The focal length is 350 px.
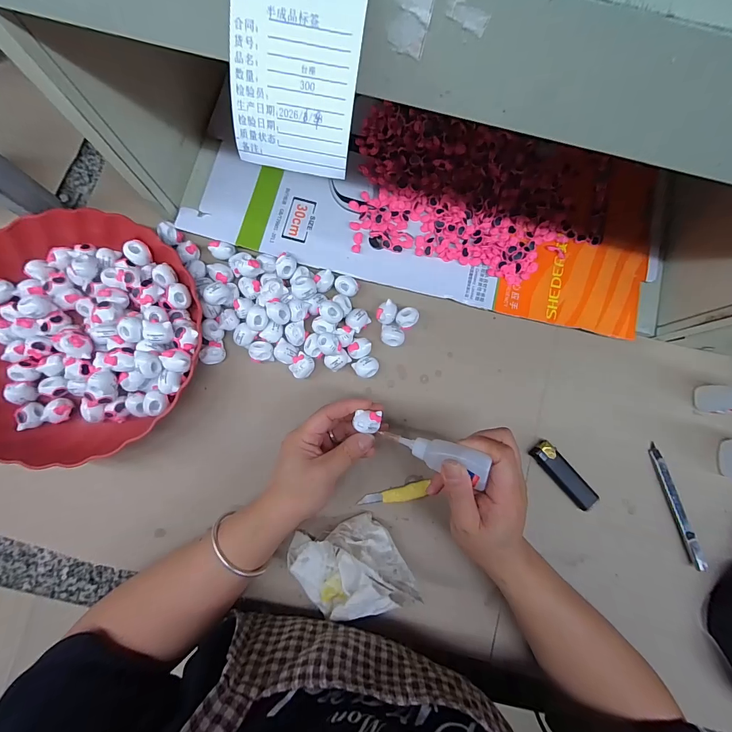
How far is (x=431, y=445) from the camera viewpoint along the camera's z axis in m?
0.292

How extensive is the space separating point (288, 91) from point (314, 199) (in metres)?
0.265

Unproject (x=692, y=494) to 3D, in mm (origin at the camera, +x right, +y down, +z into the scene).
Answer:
(379, 149, 405)

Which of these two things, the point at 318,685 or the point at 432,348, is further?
the point at 432,348

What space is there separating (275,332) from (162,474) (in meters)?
0.190

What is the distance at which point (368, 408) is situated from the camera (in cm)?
32.6

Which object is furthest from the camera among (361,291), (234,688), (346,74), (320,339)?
(361,291)

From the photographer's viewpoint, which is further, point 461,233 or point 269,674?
point 461,233

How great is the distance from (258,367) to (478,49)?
1.084 feet

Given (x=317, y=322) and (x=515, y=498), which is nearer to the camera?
(x=515, y=498)

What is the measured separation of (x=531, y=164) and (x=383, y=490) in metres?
0.402

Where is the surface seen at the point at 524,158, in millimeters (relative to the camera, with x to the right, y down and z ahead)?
(179, -234, 394)

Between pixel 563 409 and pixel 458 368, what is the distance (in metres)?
0.178

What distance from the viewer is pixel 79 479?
35.1cm

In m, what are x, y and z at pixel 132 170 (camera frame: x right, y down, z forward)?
(-0.211, -0.176, 0.314)

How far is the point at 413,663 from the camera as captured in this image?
289 millimetres

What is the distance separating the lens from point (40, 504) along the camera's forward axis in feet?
1.147

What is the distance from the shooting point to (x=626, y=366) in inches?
16.65

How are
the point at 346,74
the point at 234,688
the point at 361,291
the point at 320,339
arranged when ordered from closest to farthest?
the point at 346,74, the point at 234,688, the point at 320,339, the point at 361,291

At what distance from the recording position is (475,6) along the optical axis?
13.6 cm

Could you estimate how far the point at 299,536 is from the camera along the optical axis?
35.4cm

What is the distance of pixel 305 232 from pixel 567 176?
12.14 inches

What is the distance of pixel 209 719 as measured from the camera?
20.9 cm
